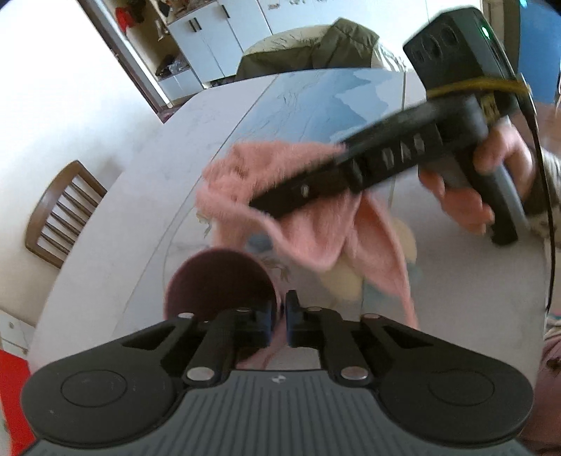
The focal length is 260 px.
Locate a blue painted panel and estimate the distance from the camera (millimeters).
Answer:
[316, 105], 415 millimeters

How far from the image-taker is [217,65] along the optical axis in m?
2.153

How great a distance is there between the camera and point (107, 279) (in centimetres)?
36.3

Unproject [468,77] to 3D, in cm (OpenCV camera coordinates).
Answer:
(11.9, -9.6, 10.8)

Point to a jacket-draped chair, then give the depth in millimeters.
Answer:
(316, 46), 609 millimeters

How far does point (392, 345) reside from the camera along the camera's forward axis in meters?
0.067

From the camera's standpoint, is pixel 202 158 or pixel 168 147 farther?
pixel 168 147

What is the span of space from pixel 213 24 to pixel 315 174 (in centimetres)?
249.1

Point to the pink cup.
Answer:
[221,281]

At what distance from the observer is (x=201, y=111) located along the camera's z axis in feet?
1.868

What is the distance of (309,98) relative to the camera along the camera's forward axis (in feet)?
1.427

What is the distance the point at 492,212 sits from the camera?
0.144 meters

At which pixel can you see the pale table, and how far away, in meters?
(105, 246), 0.414 meters

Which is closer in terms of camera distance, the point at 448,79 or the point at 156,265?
the point at 448,79

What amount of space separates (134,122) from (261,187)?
4.590ft

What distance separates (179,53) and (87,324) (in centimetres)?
301.2

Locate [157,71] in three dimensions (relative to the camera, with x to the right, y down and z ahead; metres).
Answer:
(-1.443, -1.937, 2.474)

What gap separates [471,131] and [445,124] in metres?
0.015

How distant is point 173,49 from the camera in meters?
2.274

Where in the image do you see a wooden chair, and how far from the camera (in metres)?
(60, 210), 0.879 metres

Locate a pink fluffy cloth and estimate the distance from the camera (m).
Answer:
(318, 234), 0.140 m

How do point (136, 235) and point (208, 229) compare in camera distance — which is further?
point (136, 235)

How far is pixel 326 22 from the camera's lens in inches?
57.56
